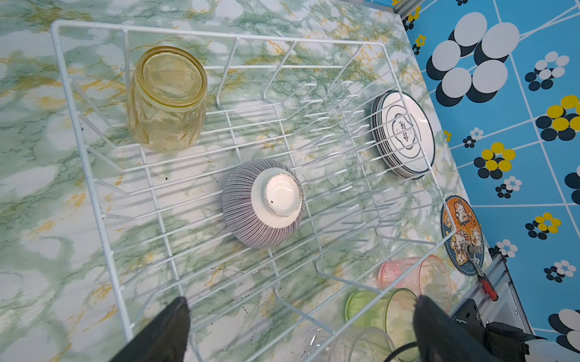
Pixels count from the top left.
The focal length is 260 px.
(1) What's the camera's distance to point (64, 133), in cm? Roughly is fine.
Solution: I'd say 29 cm.
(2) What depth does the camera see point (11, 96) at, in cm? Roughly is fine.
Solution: Its depth is about 28 cm.
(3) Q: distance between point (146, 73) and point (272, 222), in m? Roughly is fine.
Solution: My estimate is 0.19 m.
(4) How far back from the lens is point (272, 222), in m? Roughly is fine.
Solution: Estimated at 0.31 m.
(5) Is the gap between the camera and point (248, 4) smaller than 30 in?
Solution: yes
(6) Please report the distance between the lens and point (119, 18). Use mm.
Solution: Somewhere near 341 mm.
